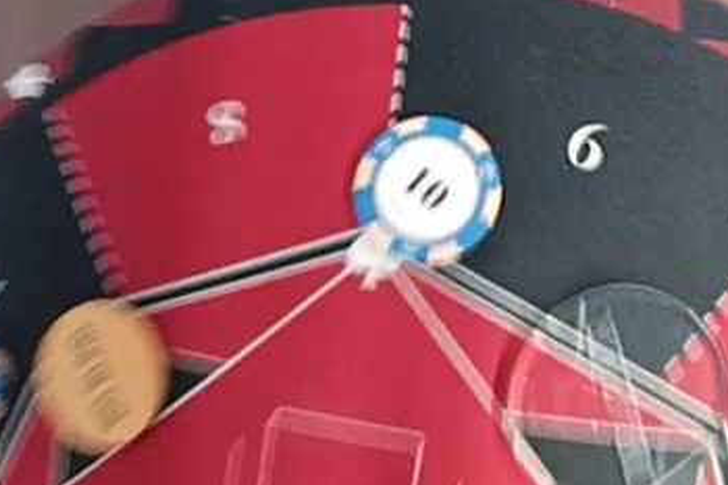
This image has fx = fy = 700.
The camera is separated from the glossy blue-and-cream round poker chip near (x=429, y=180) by 188 millimeters.
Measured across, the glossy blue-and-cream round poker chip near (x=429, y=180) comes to 40 millimeters.
